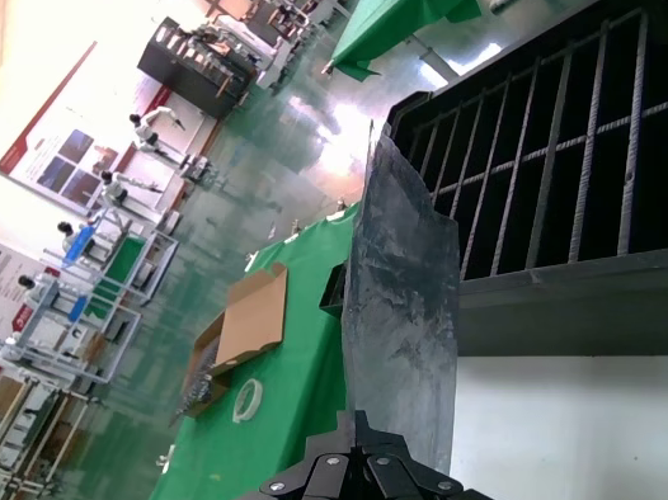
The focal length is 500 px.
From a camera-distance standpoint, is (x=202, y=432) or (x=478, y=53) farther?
(x=478, y=53)

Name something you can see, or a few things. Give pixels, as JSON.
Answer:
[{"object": "empty grey bag", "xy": [403, 287]}]

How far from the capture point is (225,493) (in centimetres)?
95.1

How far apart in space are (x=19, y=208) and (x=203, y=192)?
252.5 cm

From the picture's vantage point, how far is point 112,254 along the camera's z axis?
611.9cm

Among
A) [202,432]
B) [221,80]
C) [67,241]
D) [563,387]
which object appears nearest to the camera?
[563,387]

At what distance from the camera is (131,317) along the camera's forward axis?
636.2cm

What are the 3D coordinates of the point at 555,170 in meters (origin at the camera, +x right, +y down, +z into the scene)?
(0.205, -0.074, 0.459)

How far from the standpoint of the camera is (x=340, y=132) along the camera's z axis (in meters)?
3.856

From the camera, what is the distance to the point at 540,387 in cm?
50.6

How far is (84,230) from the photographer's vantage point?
595.5 centimetres

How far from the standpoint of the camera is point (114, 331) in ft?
20.541

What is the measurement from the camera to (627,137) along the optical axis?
1.386ft

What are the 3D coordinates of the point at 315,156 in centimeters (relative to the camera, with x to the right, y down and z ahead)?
(-14.9, -76.1, 405.7)

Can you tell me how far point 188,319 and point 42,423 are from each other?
232.3 centimetres

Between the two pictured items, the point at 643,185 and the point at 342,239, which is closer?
the point at 643,185

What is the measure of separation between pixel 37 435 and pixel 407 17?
232.77 inches

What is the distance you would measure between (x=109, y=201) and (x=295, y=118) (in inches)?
120.14
